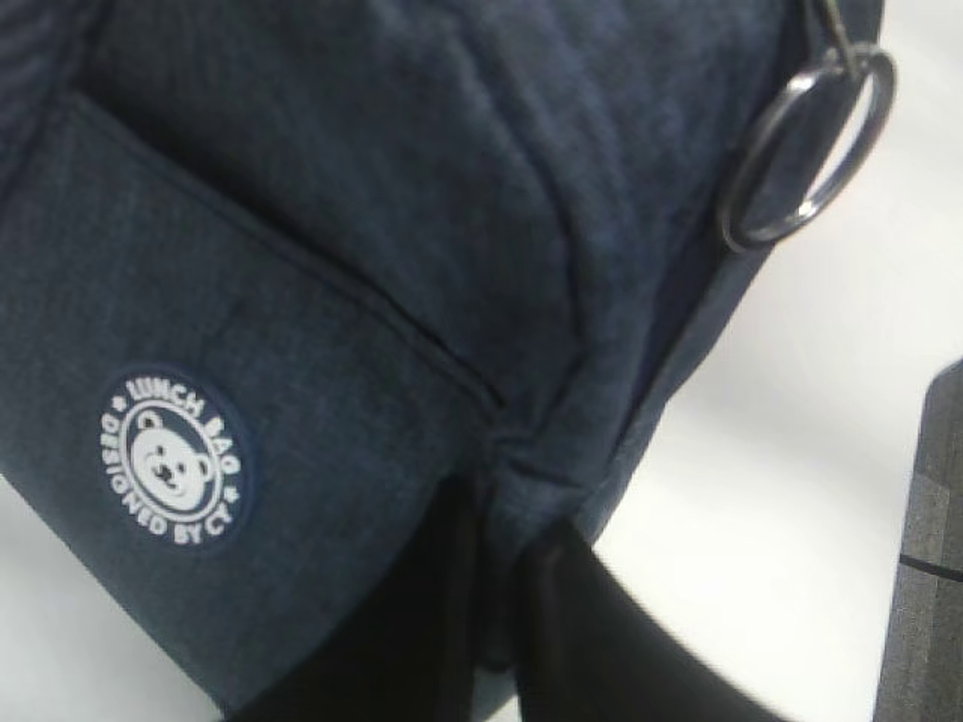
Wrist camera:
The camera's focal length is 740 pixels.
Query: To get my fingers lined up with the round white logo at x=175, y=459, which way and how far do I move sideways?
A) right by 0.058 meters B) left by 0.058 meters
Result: B) left by 0.058 meters
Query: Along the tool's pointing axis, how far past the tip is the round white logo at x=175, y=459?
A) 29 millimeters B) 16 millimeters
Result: B) 16 millimeters
